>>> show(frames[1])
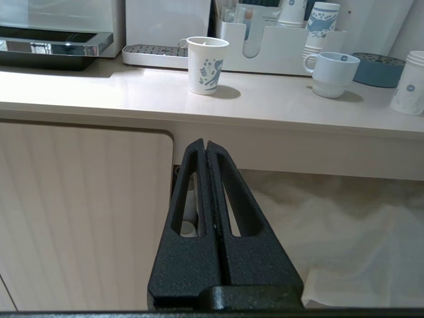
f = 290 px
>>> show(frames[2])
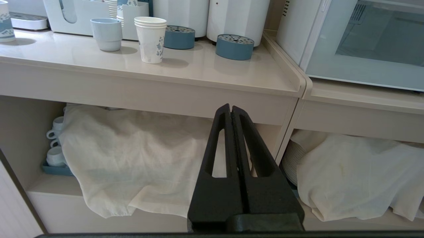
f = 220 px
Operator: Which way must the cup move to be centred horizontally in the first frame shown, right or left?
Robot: left
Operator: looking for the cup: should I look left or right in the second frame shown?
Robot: left
